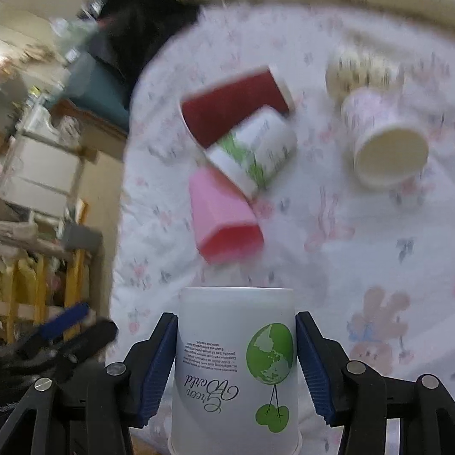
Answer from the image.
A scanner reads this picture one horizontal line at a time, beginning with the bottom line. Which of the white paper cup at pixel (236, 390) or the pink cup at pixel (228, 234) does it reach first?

the white paper cup

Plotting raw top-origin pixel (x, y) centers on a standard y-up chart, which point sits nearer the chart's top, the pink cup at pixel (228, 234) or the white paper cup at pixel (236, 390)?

the white paper cup

